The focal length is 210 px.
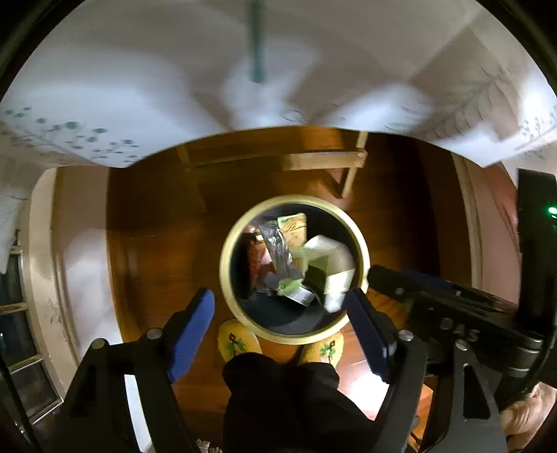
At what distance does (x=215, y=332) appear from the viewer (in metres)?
0.51

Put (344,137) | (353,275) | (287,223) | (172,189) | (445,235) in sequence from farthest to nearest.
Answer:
(344,137)
(172,189)
(445,235)
(287,223)
(353,275)

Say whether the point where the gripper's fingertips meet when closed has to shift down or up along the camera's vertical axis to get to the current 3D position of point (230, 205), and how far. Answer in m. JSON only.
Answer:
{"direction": "up", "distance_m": 0.111}

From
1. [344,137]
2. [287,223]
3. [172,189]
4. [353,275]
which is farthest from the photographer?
[344,137]

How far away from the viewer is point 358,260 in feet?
1.01

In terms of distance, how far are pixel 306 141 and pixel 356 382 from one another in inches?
29.82

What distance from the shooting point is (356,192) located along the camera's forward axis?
568mm

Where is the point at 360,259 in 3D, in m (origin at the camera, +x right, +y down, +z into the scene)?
(0.123, 0.036, 0.303)

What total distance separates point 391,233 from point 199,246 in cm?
53.8

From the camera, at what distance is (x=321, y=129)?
60.3 cm

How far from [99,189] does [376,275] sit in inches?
26.11

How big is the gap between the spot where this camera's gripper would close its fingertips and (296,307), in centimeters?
30.3

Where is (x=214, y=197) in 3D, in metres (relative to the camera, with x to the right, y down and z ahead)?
(-0.165, -0.096, 0.534)

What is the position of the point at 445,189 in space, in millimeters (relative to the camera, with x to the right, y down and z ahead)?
(403, -110, 396)

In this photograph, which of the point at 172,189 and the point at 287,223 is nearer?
the point at 287,223

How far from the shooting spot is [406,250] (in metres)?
0.57

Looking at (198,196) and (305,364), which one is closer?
(305,364)

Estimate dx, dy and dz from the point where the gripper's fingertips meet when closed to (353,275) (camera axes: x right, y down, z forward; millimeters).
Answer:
(118, 28, 186)

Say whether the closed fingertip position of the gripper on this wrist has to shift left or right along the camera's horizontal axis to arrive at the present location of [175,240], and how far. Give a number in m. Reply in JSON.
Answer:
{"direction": "left", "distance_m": 0.267}

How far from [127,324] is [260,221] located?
50.9cm

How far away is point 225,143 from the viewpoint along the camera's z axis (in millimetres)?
567

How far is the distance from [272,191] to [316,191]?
0.380ft

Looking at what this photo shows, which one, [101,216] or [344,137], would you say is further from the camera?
[344,137]

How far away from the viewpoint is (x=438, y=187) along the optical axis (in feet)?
1.39

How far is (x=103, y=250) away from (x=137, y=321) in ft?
0.72

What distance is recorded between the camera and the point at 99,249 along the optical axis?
1.380ft

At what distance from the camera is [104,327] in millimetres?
386
